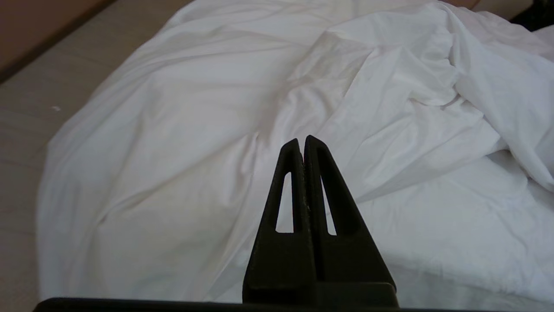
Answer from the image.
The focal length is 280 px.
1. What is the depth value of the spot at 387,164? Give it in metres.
Approximately 0.394 metres.
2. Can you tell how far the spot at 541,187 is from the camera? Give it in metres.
About 0.645 metres from the camera.
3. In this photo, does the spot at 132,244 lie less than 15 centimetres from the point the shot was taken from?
no
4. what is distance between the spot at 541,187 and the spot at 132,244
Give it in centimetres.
Just about 83.7 centimetres.
